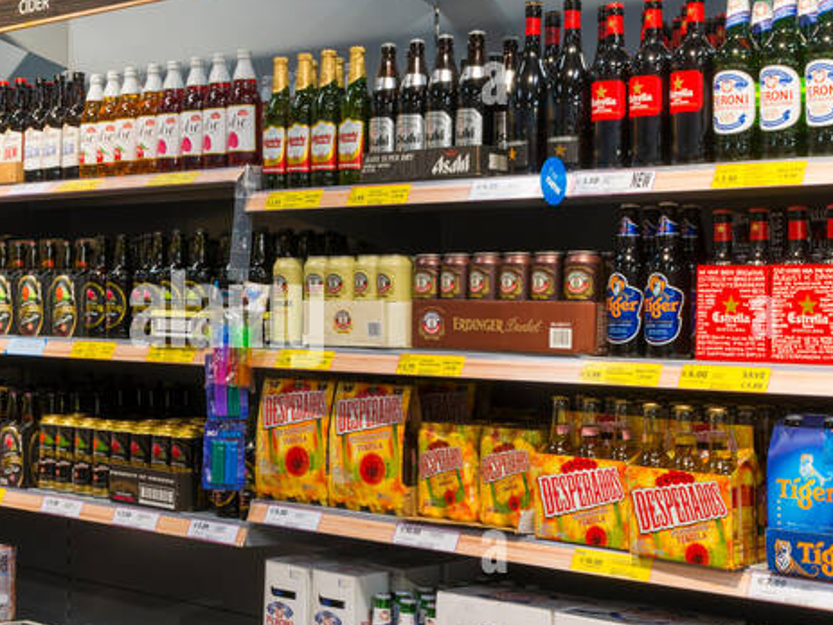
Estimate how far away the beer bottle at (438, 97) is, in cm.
315.2
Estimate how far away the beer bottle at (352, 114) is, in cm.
331.4
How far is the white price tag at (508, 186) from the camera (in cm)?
293.8
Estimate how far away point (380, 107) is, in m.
3.24
